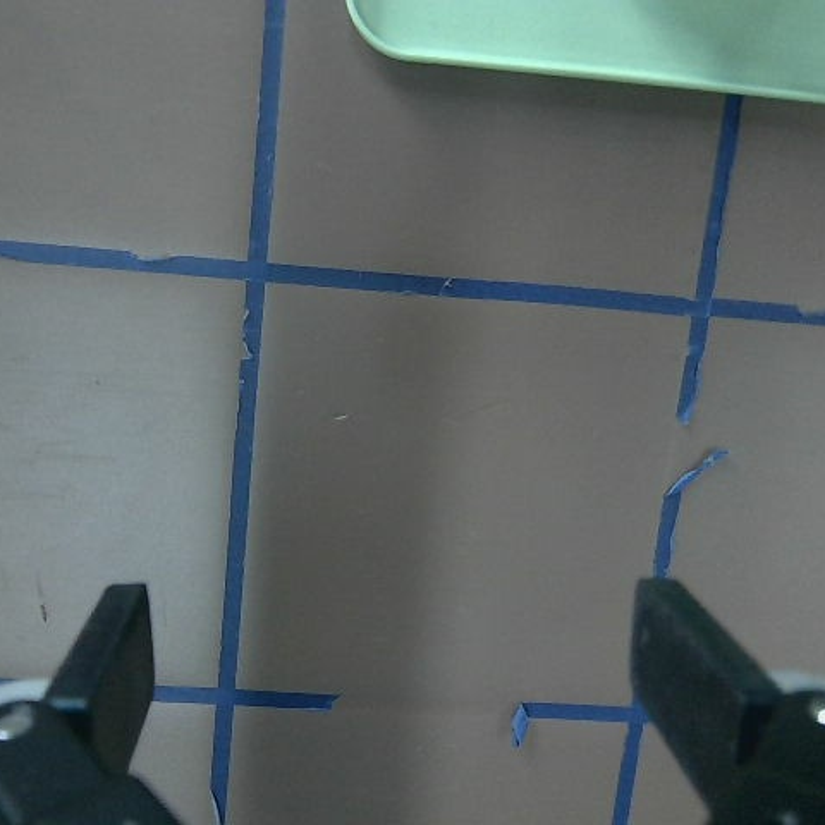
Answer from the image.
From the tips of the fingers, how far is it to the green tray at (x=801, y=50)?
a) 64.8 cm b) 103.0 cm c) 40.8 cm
c
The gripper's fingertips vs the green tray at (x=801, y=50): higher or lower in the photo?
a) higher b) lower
b
